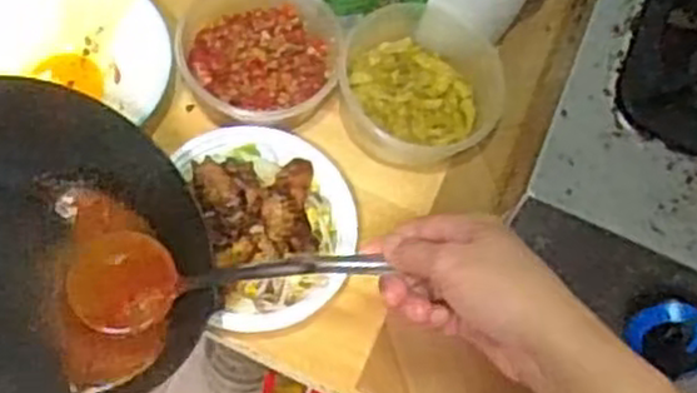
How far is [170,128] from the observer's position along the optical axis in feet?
2.45

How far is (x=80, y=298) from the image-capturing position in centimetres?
59.3

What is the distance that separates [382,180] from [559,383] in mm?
337

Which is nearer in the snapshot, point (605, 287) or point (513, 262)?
point (513, 262)

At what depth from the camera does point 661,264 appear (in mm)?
620

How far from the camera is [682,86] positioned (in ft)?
2.27

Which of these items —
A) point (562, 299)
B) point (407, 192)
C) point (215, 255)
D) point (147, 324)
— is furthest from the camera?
point (407, 192)

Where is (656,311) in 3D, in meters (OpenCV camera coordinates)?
(0.202, 0.075, 0.633)

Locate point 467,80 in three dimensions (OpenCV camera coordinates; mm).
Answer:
(97, -96, 769)

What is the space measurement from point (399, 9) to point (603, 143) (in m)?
0.22

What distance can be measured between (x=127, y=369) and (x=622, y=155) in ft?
1.17

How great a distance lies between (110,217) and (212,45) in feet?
0.62

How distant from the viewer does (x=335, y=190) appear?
698 millimetres

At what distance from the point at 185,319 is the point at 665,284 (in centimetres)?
31.4

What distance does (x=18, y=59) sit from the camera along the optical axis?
71.3 cm

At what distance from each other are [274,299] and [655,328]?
0.26 metres

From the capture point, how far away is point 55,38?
0.72 meters

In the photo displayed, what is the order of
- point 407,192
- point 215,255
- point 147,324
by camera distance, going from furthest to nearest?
point 407,192
point 215,255
point 147,324

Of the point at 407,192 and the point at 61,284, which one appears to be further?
the point at 407,192

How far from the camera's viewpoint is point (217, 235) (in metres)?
0.66

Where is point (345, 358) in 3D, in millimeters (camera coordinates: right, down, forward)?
(-3, 120, 688)

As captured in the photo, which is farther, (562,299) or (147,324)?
(147,324)

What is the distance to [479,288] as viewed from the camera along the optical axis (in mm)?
457
